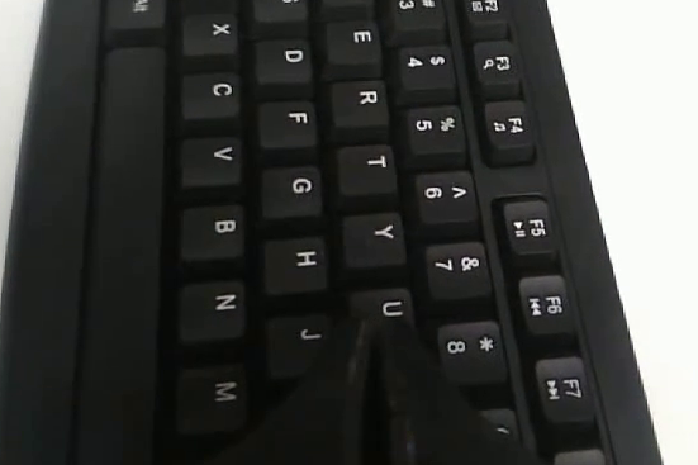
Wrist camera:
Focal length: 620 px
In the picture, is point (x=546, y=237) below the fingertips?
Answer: No.
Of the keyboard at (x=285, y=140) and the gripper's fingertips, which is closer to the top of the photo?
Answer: The keyboard at (x=285, y=140).
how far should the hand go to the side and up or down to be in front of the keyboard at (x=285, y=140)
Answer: Left 0.8 inches, up 1.5 inches.
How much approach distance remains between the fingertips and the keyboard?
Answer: About 2.1 inches.
